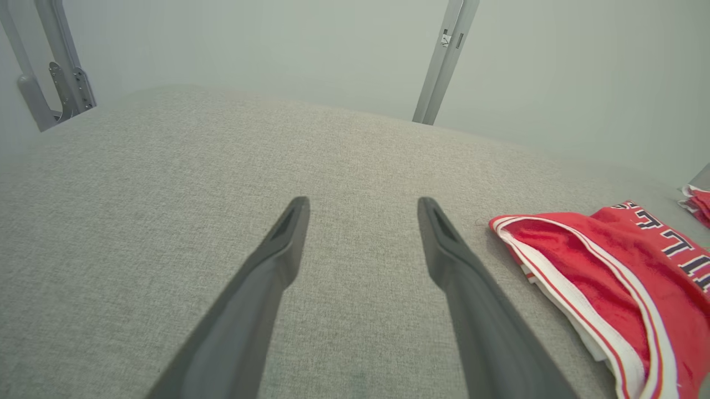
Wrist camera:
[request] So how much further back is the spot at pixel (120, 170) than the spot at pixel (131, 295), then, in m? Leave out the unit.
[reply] 0.075
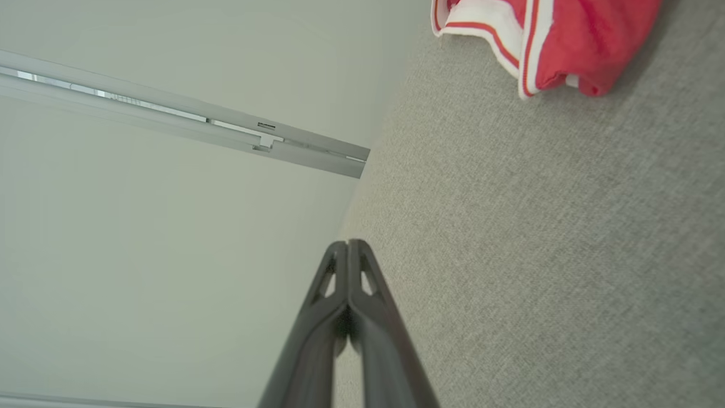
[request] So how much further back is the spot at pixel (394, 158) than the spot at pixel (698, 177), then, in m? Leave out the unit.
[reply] 0.213
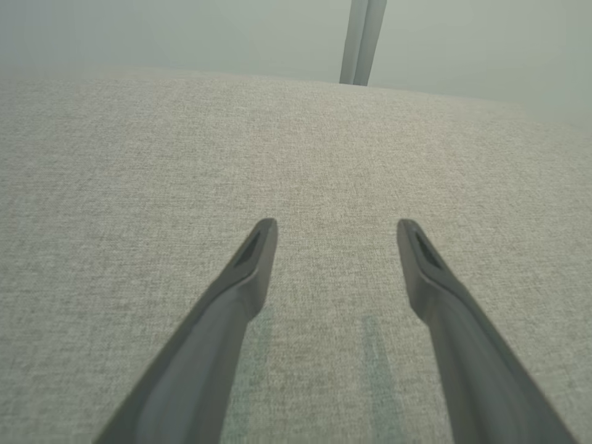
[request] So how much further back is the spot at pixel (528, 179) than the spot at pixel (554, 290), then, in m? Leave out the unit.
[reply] 0.068
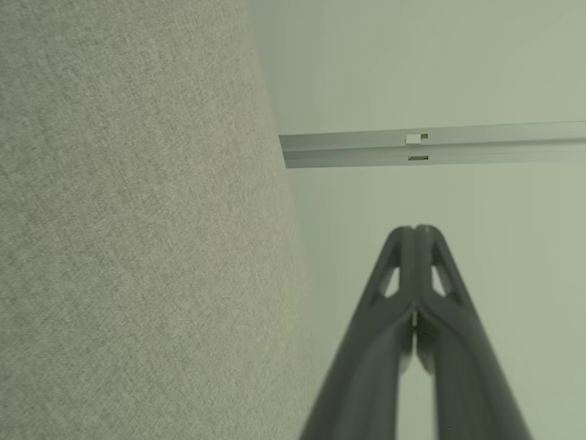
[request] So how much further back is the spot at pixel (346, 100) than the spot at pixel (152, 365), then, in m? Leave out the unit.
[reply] 0.413
